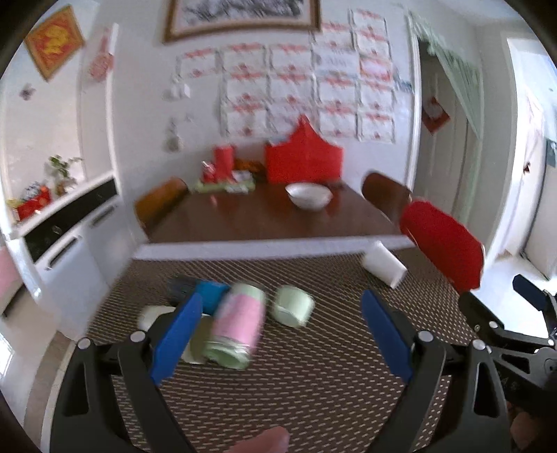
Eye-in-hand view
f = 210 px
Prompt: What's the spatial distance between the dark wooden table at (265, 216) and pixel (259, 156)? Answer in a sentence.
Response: They're about 0.655 m apart.

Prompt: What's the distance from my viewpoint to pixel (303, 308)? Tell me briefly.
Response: Depth: 0.335 m.

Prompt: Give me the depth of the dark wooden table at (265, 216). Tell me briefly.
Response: Somewhere near 0.756 m.

